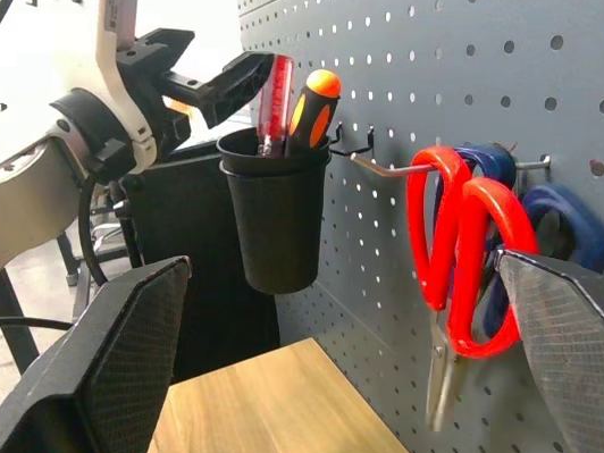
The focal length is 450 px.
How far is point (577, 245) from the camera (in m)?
0.183
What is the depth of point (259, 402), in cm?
48.0
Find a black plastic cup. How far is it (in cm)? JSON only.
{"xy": [277, 192], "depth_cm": 29.6}
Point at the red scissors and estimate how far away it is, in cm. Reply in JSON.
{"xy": [471, 198], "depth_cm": 18.0}
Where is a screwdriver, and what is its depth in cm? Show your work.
Location: (317, 101)
Opposite edges: (301, 150), (327, 70)
Apparent size = √((327 − 301)² + (150 − 70)²) = 84 px
Actual size ≈ 5.2 cm
Distance = focal length × actual size ÷ apparent size = 450 × 5.2 ÷ 84 = 27.9 cm
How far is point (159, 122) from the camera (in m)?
0.265
